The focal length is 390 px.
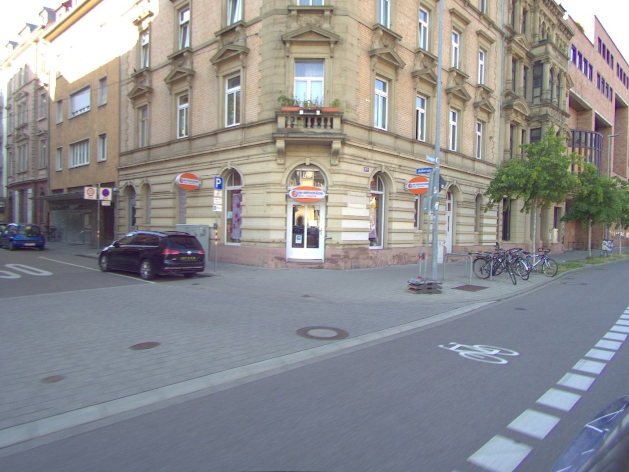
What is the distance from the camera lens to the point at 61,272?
472 inches

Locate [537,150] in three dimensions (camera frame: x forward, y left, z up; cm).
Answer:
(1866, -1016, 378)

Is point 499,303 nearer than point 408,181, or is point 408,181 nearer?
point 499,303

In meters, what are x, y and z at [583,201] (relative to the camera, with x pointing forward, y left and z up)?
(24.73, -16.08, 1.97)

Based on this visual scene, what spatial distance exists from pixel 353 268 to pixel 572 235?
106ft

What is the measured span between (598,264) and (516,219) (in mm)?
4866

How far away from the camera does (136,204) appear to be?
1994 centimetres

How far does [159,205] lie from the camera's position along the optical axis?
18.5 meters

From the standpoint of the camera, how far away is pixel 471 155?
21066mm

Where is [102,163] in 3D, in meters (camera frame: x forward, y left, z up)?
(22.24, 12.59, 4.17)

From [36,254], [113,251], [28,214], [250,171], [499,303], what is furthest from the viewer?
[28,214]

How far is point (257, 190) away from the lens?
14.5 m

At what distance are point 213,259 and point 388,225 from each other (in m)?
7.44

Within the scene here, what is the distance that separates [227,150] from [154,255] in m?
6.04

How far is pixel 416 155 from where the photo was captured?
676 inches

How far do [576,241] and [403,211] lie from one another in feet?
98.0

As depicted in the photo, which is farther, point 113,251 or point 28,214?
point 28,214

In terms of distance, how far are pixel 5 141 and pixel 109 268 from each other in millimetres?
31759

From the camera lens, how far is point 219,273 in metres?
12.6

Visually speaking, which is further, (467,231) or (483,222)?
(483,222)

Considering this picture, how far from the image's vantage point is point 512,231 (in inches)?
1010

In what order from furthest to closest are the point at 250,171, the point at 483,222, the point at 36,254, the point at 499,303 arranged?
the point at 483,222
the point at 36,254
the point at 250,171
the point at 499,303

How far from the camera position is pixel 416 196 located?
18796 mm
